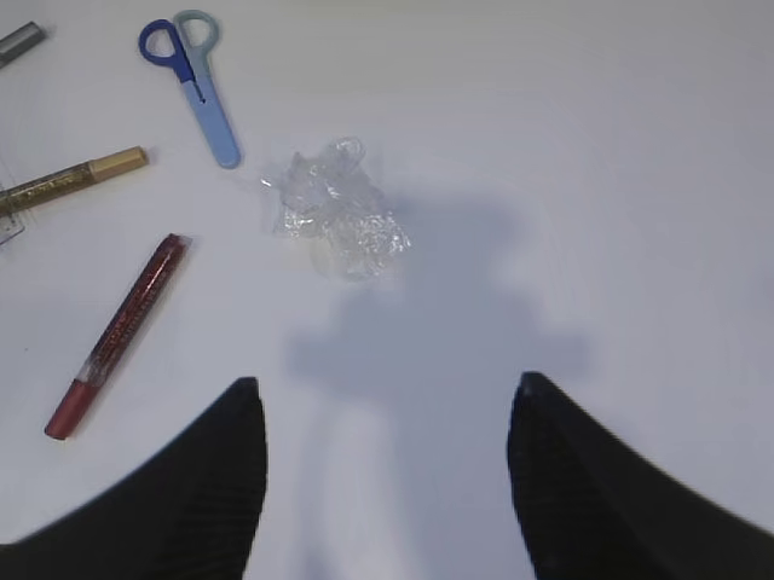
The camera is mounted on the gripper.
Going 40 centimeters along the direction the fingers point: short of the crumpled plastic sheet located at [339, 224] still? Return a boolean. false
How much lateral travel brings the tool tip in line with the crumpled plastic sheet located at [339, 224]? left by 2.3 centimeters
